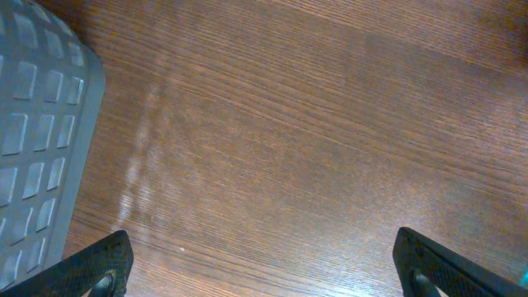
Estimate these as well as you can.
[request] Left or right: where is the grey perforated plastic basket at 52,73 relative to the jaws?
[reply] Left.
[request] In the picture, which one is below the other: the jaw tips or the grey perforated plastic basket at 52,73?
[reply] The jaw tips.
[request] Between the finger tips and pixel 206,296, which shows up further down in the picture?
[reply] Pixel 206,296.
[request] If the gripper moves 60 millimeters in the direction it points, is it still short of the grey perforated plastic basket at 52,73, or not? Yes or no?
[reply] Yes.
